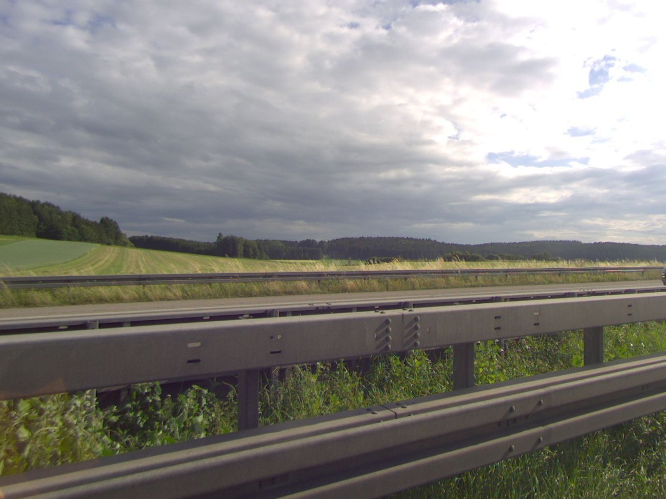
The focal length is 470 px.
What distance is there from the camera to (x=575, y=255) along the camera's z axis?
26.6 meters

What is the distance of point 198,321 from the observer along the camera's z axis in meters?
10.2

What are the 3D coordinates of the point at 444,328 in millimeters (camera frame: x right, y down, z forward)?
(2299, 1553, 9695)

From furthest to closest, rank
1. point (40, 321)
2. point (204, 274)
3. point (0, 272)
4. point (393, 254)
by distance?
point (393, 254) > point (204, 274) > point (0, 272) > point (40, 321)

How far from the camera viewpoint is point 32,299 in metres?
12.9

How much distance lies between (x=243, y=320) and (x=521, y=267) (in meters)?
16.9

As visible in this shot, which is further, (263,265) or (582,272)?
(582,272)

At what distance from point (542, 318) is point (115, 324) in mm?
9266

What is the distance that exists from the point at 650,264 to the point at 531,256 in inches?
404

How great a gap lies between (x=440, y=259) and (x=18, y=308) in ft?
51.4

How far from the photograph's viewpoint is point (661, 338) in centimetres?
560

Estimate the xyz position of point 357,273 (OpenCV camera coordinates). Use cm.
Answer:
(98, 87, 1824)

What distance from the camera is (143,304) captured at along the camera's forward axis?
12535mm

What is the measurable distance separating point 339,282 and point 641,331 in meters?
12.6

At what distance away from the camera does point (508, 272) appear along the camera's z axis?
885 inches

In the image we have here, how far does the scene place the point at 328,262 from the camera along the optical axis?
19.4 m

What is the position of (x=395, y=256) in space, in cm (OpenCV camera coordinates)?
(278, 32, 2067)

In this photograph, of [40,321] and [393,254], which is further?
[393,254]

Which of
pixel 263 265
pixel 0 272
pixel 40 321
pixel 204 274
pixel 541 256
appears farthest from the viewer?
pixel 541 256

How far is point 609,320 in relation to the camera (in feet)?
10.5

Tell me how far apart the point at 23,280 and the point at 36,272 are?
1.13 feet

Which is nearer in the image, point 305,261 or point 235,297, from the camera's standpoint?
point 235,297

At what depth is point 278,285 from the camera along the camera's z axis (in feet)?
54.2
